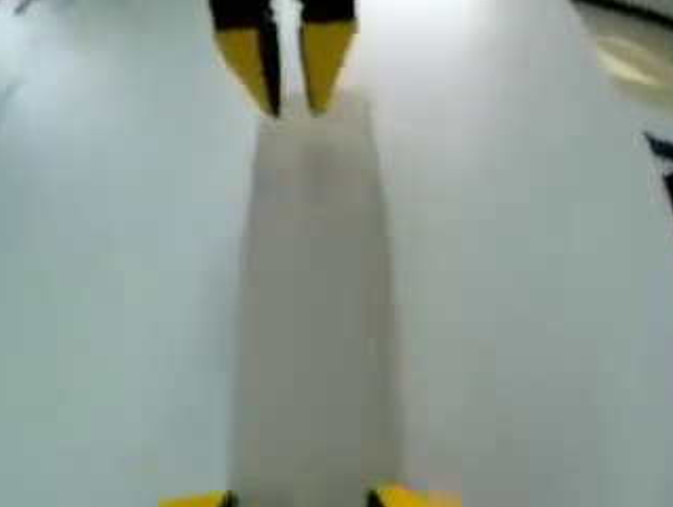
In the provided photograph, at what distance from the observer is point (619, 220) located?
0.192 metres

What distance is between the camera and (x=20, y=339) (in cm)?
19.4

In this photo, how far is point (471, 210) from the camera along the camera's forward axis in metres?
0.204

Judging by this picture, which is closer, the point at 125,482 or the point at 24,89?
the point at 125,482

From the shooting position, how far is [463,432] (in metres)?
0.150

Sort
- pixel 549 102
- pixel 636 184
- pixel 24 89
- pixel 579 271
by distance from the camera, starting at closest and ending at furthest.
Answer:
pixel 579 271 → pixel 636 184 → pixel 549 102 → pixel 24 89

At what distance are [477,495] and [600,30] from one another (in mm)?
2212

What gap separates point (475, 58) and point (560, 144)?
0.303ft

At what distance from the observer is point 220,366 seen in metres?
0.174

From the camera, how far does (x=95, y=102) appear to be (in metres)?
0.304

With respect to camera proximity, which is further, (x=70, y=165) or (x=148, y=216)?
(x=70, y=165)

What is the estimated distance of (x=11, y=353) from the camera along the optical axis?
0.190 metres

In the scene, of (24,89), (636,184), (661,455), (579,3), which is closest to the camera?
(661,455)

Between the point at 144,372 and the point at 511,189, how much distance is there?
0.195 meters

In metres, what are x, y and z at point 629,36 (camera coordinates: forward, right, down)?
(1.583, 1.411, -1.068)

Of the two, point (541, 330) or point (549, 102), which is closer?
point (541, 330)

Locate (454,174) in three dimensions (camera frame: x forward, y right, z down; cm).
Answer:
(21.7, 6.0, -4.1)

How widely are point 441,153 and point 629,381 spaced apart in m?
0.145

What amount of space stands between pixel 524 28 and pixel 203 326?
0.315m

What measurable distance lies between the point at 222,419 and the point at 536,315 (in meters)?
0.136

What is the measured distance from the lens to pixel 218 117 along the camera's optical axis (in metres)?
0.264

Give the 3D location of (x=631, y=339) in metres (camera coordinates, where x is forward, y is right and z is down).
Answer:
(0.160, 0.131, 0.034)

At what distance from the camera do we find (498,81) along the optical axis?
0.841ft
